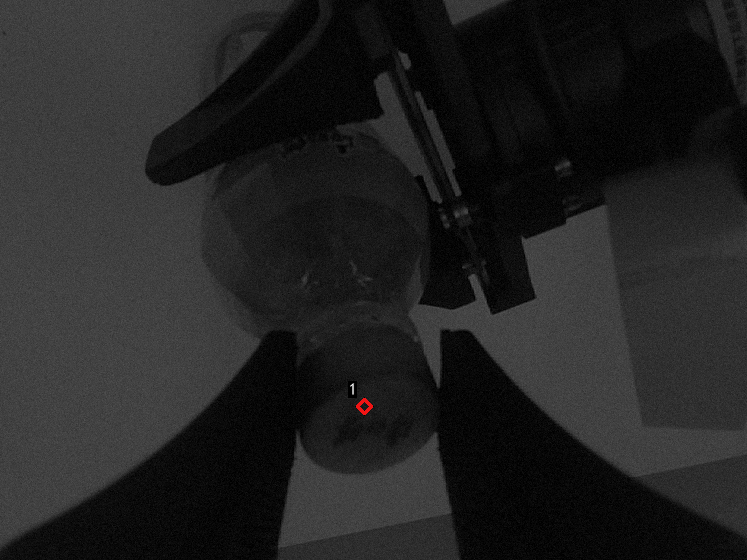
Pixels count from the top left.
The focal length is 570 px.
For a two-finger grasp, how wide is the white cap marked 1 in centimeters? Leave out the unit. 2.7
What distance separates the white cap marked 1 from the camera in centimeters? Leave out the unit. 11.0
